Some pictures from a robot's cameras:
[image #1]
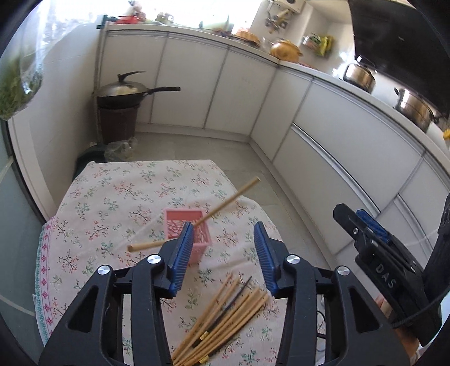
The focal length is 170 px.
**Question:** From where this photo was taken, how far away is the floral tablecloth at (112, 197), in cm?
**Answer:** Looks like 38.0 cm.

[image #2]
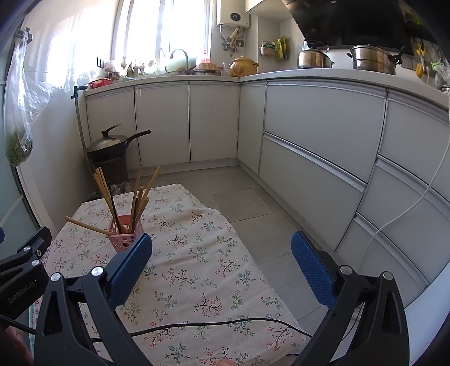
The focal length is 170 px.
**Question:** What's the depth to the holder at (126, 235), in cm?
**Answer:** Roughly 31.3 cm.

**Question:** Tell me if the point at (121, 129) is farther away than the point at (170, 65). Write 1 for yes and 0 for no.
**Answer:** 0

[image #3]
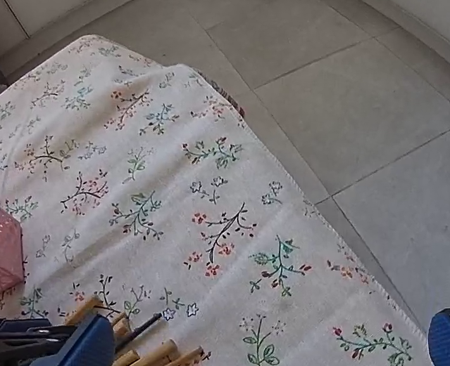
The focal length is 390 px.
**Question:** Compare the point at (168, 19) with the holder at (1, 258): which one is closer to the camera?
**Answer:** The holder at (1, 258), it seems.

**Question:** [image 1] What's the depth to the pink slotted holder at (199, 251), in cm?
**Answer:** Its depth is about 29.5 cm.

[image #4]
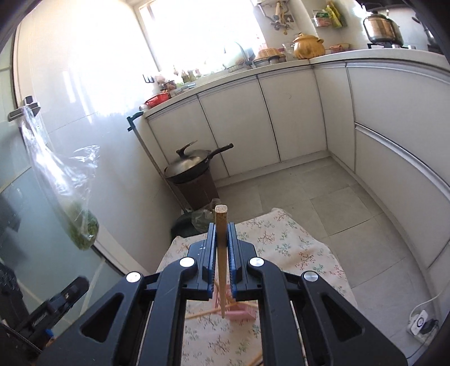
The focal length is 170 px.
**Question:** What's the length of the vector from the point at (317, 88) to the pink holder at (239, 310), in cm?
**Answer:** It's about 127.6 cm.

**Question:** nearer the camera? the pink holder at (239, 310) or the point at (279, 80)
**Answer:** It's the pink holder at (239, 310).

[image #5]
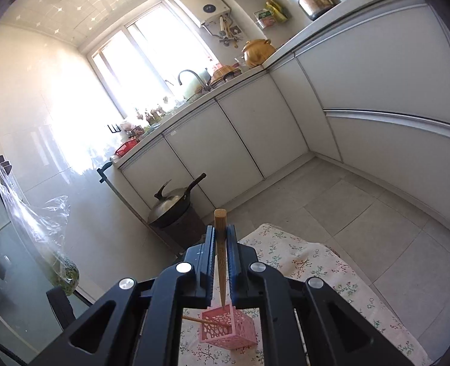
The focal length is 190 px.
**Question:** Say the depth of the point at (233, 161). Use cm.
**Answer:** I'd say 123.6 cm.

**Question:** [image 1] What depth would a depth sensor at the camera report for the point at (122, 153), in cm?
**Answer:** It's roughly 71.4 cm from the lens.

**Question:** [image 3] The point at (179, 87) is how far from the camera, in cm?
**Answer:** I'd say 40.9 cm.

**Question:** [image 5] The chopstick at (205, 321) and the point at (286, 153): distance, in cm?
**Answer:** About 118.2 cm, straight-line.

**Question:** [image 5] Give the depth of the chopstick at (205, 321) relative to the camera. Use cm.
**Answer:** The depth is 29.2 cm.

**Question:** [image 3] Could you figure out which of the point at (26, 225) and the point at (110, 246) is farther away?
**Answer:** I'd go with the point at (26, 225).

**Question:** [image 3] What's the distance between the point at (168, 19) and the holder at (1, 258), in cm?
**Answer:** About 92.6 cm apart.

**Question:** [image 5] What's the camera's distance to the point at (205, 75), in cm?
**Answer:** 145.2 cm, roughly.

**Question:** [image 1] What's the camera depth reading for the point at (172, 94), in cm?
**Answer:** Looks like 101.2 cm.

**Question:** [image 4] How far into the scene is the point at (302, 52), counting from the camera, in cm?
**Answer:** Somewhere near 77.6 cm.

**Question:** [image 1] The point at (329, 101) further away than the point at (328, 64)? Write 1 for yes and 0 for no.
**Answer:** 0

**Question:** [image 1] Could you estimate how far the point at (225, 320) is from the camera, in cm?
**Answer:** Roughly 25.4 cm.

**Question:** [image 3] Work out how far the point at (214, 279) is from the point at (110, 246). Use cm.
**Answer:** My estimate is 10.0 cm.

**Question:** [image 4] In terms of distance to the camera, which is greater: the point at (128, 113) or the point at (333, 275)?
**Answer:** The farther one is the point at (128, 113).

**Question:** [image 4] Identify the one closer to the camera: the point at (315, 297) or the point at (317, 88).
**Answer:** The point at (315, 297), it seems.

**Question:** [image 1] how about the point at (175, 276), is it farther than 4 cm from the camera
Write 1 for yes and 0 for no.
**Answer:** 1

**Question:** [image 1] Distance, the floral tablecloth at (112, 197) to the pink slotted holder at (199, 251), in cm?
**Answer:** The distance is about 27.4 cm.

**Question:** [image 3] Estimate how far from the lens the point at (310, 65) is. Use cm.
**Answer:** Somewhere near 77.5 cm.

